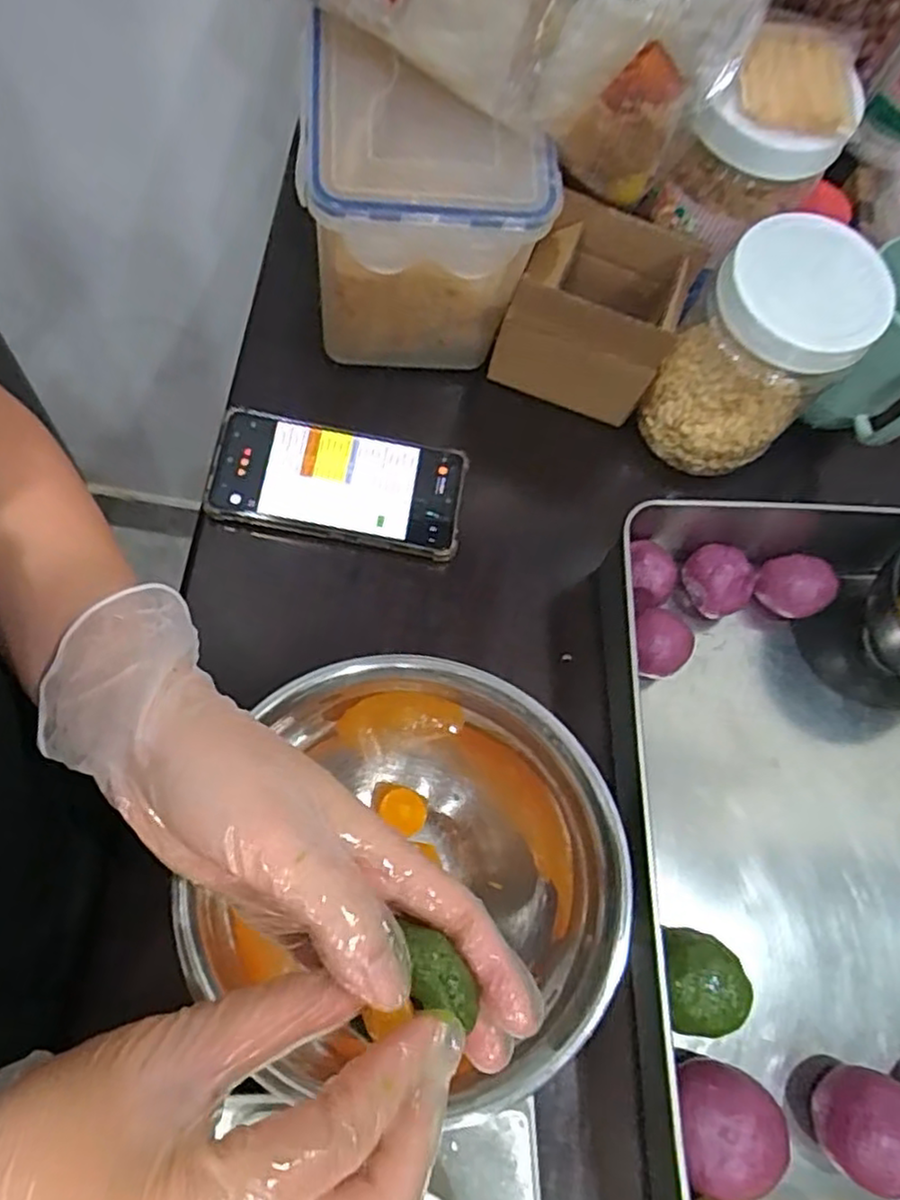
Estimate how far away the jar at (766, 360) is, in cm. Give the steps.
Opposite edges: (648, 450), (861, 236)
Actual size ≈ 18.4 cm
Size in the image = sqrt((861 - 648)^2 + (450 - 236)^2) = 302 px
Focal length ≈ 700 px
Depth = focal length * actual size / size in the image = 700 * 18.4 / 302 = 42.6 cm
